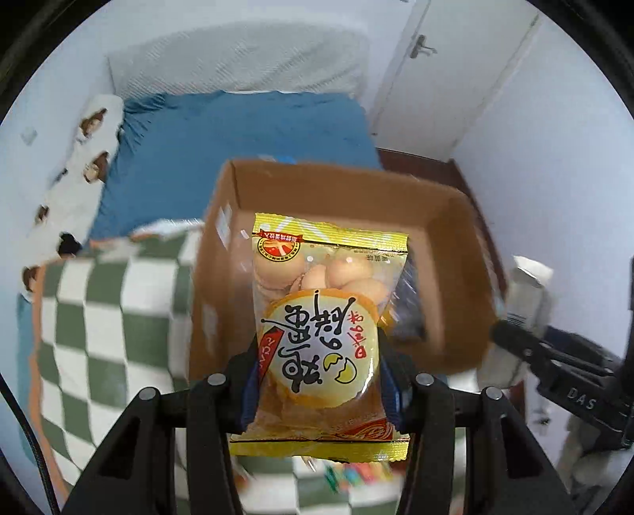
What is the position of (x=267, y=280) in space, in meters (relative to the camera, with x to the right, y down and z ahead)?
(-0.027, 0.006, 0.126)

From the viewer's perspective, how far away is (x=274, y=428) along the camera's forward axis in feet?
0.284

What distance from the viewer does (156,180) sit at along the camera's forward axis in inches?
27.03

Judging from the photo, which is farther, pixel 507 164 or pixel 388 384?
pixel 507 164

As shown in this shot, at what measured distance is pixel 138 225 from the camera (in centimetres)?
62.1

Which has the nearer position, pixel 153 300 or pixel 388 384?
pixel 388 384

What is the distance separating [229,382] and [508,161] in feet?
6.012

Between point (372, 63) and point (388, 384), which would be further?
point (372, 63)

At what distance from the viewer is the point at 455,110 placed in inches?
48.56

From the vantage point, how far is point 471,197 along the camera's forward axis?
1558 mm

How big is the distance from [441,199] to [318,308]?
27.3 centimetres

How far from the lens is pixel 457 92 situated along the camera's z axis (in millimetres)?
1090

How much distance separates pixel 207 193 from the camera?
0.704 meters

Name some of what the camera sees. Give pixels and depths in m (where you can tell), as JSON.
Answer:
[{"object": "blanket", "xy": [106, 317]}, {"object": "cardboard box", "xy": [330, 191]}, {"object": "bed", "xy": [246, 134], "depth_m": 0.821}]

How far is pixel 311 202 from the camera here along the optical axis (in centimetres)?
30.7

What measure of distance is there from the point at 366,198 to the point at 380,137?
1.509m

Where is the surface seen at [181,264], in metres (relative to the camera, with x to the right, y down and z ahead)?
(-0.172, -0.007, 0.272)

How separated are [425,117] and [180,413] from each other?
1836mm
